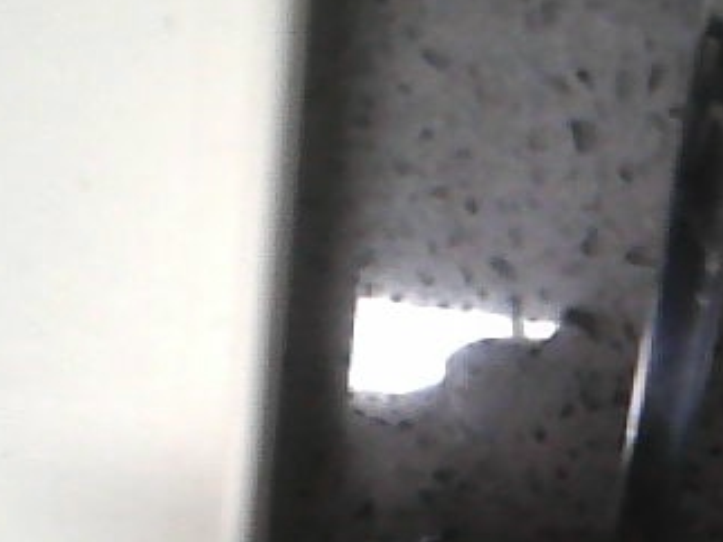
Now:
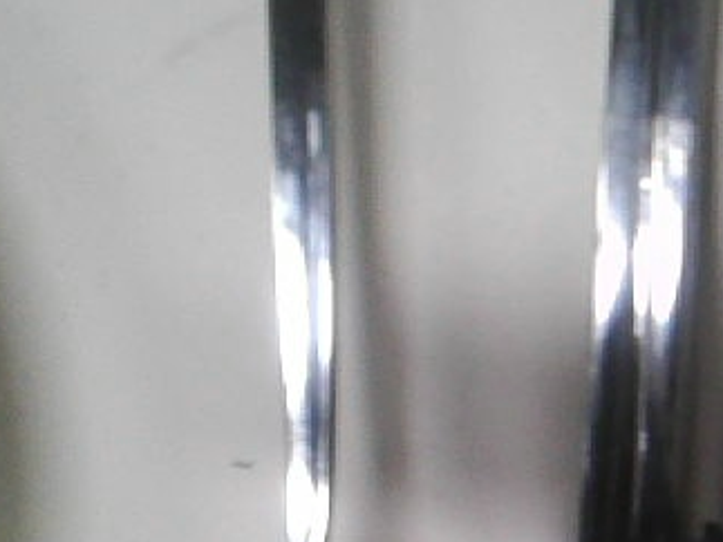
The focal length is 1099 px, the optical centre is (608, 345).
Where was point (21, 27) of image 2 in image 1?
out of view
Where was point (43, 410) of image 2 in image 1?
out of view
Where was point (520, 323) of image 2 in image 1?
out of view
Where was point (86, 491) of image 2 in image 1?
out of view
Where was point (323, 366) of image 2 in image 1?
out of view
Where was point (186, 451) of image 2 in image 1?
out of view
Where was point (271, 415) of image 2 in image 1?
out of view
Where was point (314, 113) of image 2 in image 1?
out of view
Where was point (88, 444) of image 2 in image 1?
out of view
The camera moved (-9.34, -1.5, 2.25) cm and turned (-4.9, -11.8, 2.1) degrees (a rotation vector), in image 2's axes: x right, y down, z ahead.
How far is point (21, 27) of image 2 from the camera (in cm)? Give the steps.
In image 1: out of view, so can't triangulate
Depth by eye ≈ 13.2 cm
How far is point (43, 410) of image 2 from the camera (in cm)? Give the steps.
In image 1: out of view, so can't triangulate
Depth by eye ≈ 14.8 cm
